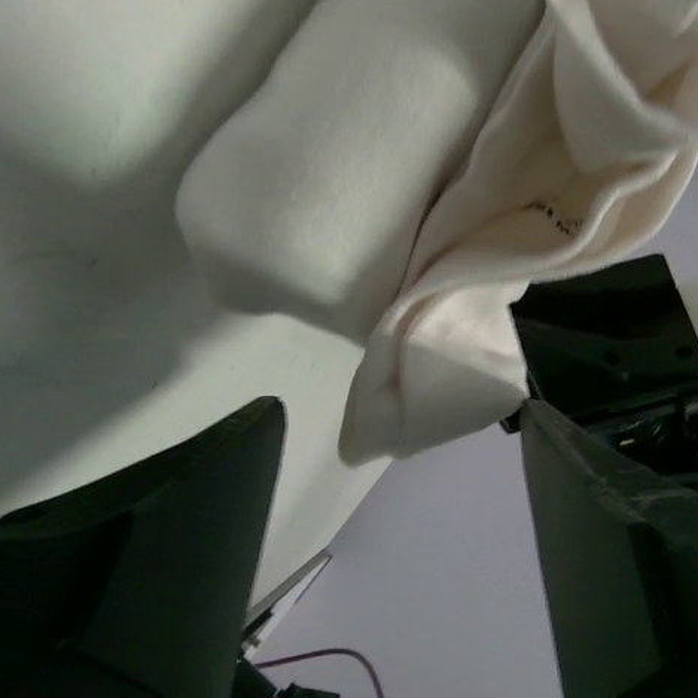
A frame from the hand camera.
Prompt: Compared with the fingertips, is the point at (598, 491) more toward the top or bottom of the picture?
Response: bottom

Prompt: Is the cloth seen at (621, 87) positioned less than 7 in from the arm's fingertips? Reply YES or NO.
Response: YES

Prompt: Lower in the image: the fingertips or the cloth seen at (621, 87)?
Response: the fingertips

